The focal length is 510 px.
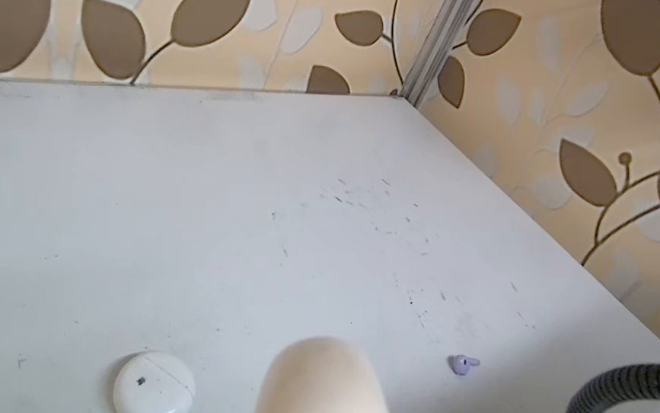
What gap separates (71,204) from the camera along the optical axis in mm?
430

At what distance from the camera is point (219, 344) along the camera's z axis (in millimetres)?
384

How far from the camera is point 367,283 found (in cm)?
50.1

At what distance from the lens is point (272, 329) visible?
416 millimetres

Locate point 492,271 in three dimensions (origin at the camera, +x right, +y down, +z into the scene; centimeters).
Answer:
(19.2, 7.2, 60.4)

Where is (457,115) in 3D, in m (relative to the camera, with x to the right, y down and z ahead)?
(0.229, -0.154, 0.921)

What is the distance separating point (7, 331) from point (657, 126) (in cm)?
76.0

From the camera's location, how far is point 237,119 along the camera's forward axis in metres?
0.637

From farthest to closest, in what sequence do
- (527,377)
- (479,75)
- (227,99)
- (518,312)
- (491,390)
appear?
(479,75), (227,99), (518,312), (527,377), (491,390)

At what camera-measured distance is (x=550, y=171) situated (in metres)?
0.801

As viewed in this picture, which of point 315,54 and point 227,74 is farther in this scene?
point 315,54

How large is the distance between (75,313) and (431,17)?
0.732 m

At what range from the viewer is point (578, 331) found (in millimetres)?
584

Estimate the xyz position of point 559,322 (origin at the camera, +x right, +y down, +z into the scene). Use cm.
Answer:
(26.0, 12.3, 57.9)

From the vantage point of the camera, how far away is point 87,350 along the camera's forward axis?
0.340 metres

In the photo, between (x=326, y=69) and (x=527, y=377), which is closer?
(x=527, y=377)

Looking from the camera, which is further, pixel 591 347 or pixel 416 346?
pixel 591 347

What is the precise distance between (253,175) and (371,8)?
36.8cm

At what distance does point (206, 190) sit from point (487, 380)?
31.8 cm

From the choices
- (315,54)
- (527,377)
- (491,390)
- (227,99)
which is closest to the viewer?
(491,390)

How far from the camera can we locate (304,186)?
58.5 cm

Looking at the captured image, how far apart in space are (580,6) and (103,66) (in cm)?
66.1

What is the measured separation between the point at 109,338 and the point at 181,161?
221 millimetres
